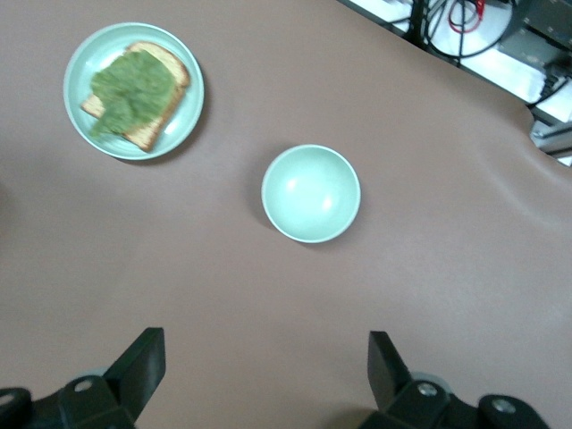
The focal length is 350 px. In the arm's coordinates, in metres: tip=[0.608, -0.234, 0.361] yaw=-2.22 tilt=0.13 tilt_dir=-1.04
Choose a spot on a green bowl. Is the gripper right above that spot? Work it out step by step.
Green bowl: pixel (310, 185)
Spot straight below the gripper: (271, 266)
Offset right in the picture: about 0.062 m
Offset up in the picture: about 0.122 m
Picture right, in the arm's axes = (cos(yaw), sin(yaw)) = (cos(-2.22), sin(-2.22)) = (-0.605, -0.797)
Picture up, in the arm's axes = (-sin(yaw), cos(yaw)) = (0.797, -0.605)
Move = offset right * picture right + offset up * picture up = 0.062 * (-0.605, -0.797) + 0.122 * (0.797, -0.605) = (0.060, -0.123) m
New position = tip + move = (0.608, -0.234) + (0.060, -0.123) = (0.668, -0.357) m
Length of the move = sqrt(0.060^2 + (-0.123)^2) = 0.137 m
Lined up (within 0.02 m)? 0.137 >= 0.02, so no
